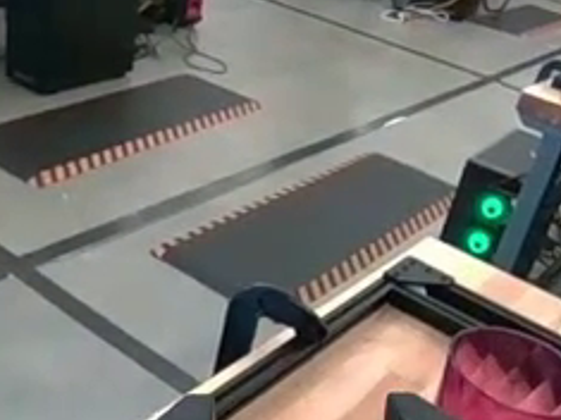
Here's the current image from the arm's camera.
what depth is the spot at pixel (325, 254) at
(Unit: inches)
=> 102.6 inches
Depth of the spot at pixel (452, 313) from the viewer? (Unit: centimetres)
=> 81.4 centimetres
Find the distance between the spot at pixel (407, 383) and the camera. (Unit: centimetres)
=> 71.9 centimetres
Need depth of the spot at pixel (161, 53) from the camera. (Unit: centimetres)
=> 414.0 centimetres
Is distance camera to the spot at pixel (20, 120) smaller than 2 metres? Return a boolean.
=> false
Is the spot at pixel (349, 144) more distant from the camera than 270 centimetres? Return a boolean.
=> true
